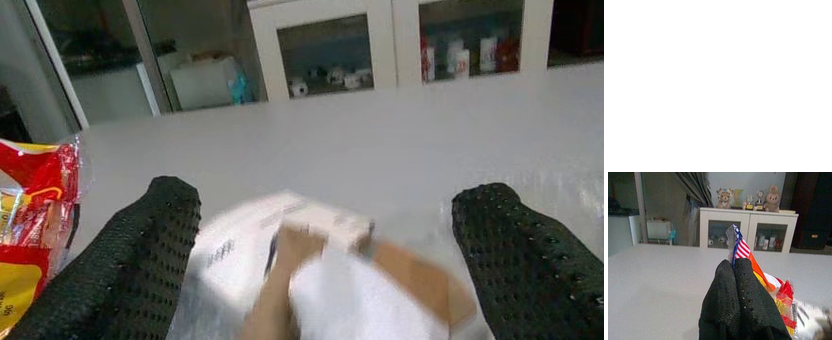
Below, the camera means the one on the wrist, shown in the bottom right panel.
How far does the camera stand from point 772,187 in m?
1.208

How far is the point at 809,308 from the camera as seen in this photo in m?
0.260

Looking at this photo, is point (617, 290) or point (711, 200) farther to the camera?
point (711, 200)

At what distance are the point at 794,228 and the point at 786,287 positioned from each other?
1041 mm

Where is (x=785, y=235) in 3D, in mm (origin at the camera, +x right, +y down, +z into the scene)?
(483, -148, 1064)

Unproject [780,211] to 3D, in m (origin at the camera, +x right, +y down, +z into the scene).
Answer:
(0.432, -0.317, 1.042)

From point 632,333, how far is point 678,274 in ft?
0.704

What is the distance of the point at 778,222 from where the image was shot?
1031 mm

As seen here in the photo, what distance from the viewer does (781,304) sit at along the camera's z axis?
0.131 meters

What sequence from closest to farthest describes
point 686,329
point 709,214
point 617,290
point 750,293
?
point 750,293 → point 686,329 → point 617,290 → point 709,214

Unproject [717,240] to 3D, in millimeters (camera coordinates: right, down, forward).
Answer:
(-25, -111, 1059)

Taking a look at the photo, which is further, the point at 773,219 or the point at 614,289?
the point at 773,219

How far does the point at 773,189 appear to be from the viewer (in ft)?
3.961

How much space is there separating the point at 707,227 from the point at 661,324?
0.822m

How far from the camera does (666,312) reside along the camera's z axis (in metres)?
0.283

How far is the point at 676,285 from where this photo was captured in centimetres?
37.6

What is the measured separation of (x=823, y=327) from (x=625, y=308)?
0.357 m

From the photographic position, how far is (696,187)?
1.183 meters

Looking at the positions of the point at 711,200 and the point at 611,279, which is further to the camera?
the point at 711,200

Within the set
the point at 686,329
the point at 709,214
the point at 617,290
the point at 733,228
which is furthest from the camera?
the point at 709,214

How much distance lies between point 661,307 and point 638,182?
1300mm

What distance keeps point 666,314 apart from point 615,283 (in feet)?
0.633

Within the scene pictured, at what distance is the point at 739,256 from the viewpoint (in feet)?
0.313
